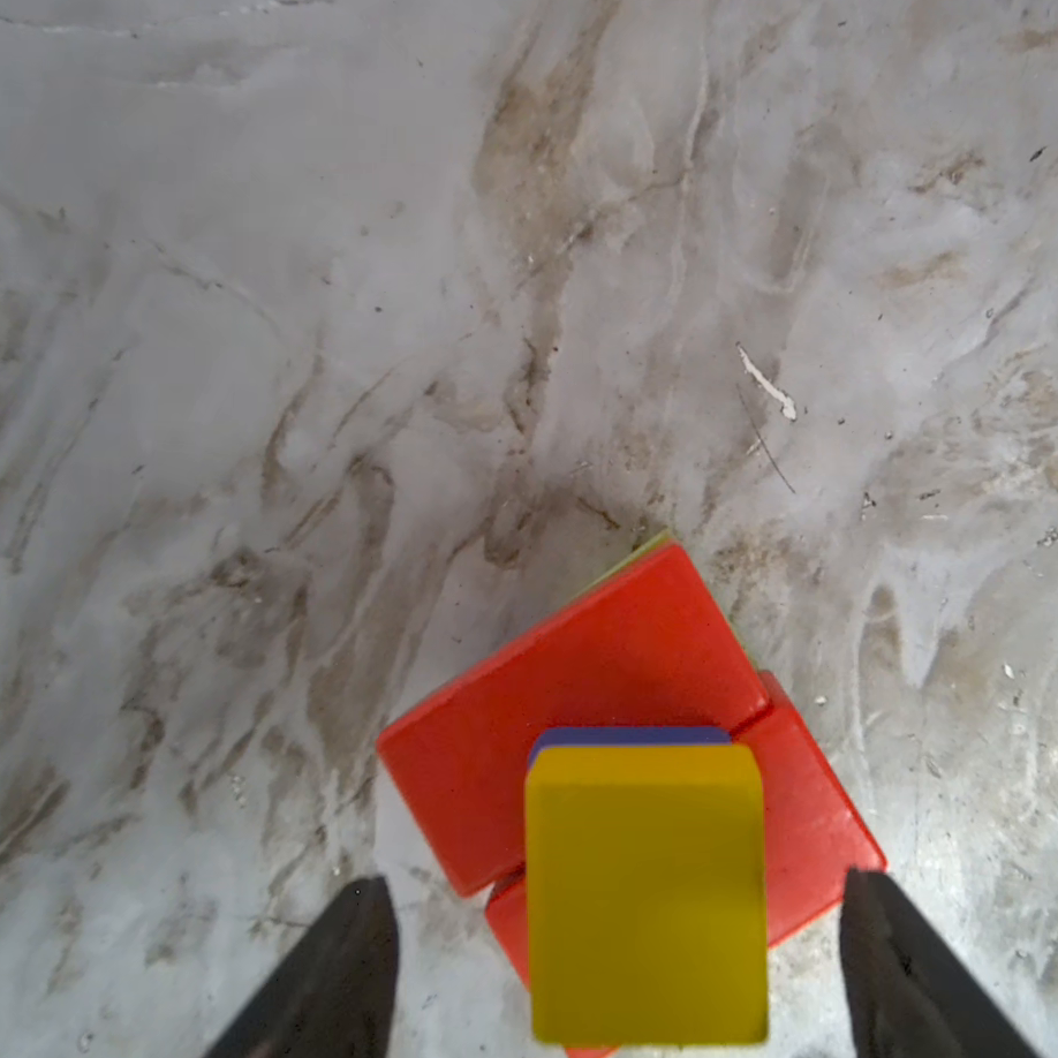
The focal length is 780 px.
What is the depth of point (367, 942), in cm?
8.5
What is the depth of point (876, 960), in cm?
8.0
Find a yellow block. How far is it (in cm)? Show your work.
Position in the image: (641, 820)
Edges: (528, 897), (765, 893)
Span in pixels = √((765 - 528)² + (897 - 893)²) = 237 px
Real span ≈ 2.9 cm
Distance = focal length × real span / span in pixels = 780 × 2.9 / 237 = 9.5 cm
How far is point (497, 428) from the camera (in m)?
0.17
